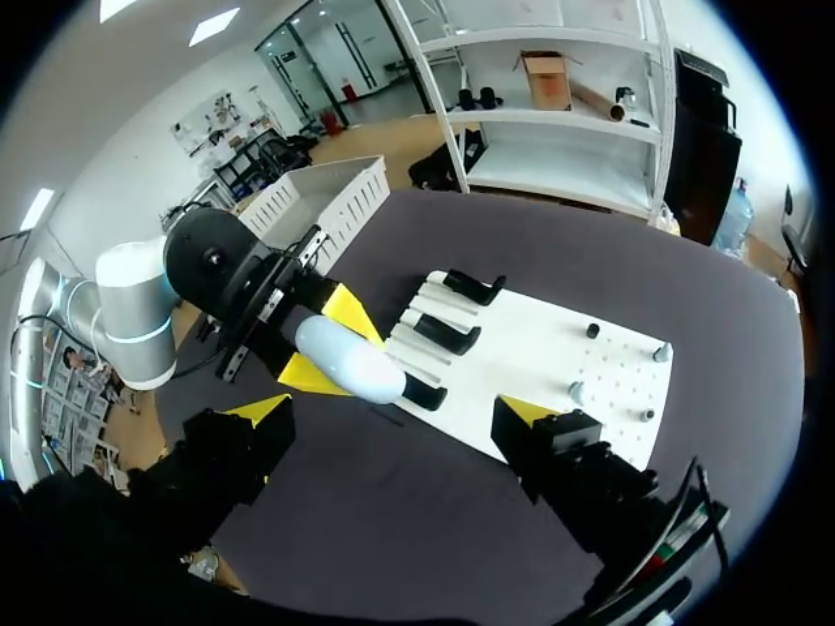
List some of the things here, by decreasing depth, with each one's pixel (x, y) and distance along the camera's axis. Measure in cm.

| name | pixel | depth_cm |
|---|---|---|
| black office chair | [275, 157] | 214.1 |
| black backpack | [436, 171] | 159.0 |
| white metal shelf | [604, 180] | 108.8 |
| white metal shelf | [582, 116] | 77.2 |
| white plastic basket | [339, 197] | 38.4 |
| black angled handle | [457, 281] | 28.3 |
| black angled handle | [429, 327] | 26.2 |
| black angled handle | [416, 391] | 23.1 |
| white pegboard | [559, 359] | 21.9 |

